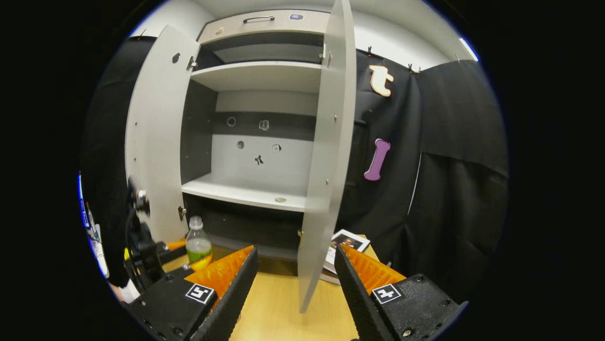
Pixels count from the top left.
At what distance from the camera does the spot at pixel x=230, y=178 appear? (in meters) Round it. Answer in JSON.
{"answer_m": 0.76}
Depth reading at the spot at pixel x=194, y=277? (in meters) Round it. Answer in JSON.
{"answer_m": 0.07}
Could you estimate how far the spot at pixel x=288, y=285 is from the camera? (in meters) Round it. Answer in JSON.
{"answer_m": 0.45}
